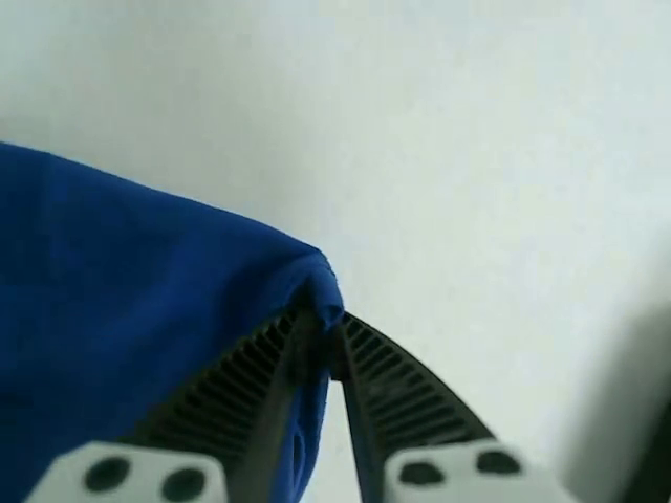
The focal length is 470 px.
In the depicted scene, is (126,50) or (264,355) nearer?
(264,355)

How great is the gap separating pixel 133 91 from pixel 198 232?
56 millimetres

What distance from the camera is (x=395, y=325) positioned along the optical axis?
17.3cm

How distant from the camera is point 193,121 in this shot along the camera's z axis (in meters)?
0.166

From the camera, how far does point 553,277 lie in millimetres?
178

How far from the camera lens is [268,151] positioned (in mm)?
169

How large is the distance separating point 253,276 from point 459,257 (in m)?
0.075

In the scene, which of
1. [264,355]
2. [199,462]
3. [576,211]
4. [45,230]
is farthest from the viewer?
[576,211]

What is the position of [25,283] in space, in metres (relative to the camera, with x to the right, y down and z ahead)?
(-0.101, 0.010, 0.150)

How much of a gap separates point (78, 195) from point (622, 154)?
0.194 meters

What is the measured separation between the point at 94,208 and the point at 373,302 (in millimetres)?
98

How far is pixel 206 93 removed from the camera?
0.167 metres

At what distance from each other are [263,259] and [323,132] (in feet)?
0.167

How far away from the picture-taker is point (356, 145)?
0.563 feet

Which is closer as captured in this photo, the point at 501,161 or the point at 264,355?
the point at 264,355

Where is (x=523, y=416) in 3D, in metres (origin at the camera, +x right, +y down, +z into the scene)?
(0.067, 0.062, 0.177)

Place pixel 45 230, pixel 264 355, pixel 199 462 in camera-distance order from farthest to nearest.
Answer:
pixel 45 230, pixel 264 355, pixel 199 462

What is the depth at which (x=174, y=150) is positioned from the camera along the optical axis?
0.166 m

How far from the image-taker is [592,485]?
0.180m

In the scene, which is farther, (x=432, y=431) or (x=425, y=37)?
(x=425, y=37)

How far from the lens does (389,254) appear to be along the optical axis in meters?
0.173

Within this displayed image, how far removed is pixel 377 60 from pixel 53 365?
151 millimetres

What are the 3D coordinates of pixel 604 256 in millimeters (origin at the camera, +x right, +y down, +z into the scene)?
(98, 2, 180)
